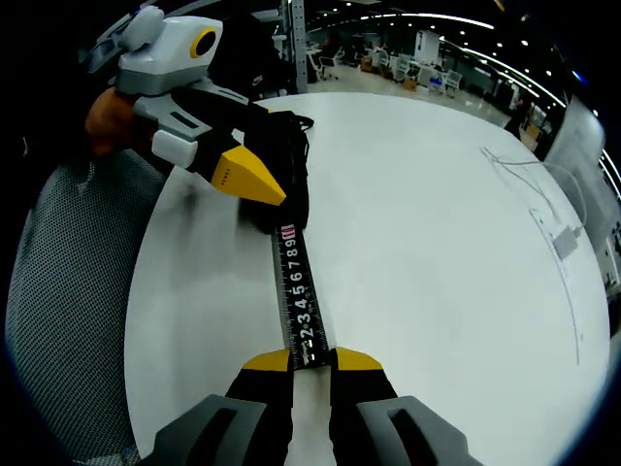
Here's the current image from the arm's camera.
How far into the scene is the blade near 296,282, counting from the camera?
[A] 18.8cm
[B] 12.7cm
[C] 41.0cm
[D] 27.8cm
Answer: [B]
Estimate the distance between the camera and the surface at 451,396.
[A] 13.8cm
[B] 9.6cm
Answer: [B]
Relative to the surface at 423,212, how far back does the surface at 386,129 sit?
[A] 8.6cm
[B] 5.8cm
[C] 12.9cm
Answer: [A]
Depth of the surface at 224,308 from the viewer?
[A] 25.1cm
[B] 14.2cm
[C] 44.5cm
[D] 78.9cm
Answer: [B]
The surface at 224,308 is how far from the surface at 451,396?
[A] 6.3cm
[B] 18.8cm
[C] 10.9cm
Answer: [B]
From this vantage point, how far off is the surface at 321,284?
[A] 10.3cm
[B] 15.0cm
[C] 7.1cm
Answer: [B]
